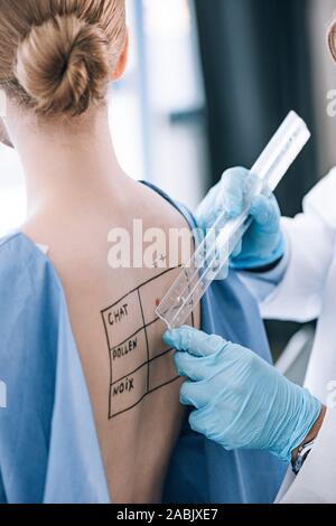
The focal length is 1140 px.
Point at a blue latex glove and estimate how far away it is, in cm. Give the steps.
Position in the image: (240, 395)
Endpoints: (164, 338), (302, 441)
Size in the image = sqrt((302 - 164)^2 + (441 - 338)^2) = 172 px
Physical size ≈ 17.5 cm
Depth = focal length * physical size / size in the image = 1140 * 17.5 / 172 = 116.0 cm
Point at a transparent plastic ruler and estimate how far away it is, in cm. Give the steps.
Position in the image: (232, 228)
Endpoints: (165, 322), (301, 119)
Size in the image = sqrt((301 - 165)^2 + (322 - 119)^2) = 244 px
Physical size ≈ 26.3 cm
Depth = focal length * physical size / size in the image = 1140 * 26.3 / 244 = 122.9 cm
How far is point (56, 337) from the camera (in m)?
1.044
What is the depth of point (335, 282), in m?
1.408
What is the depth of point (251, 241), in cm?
140.2
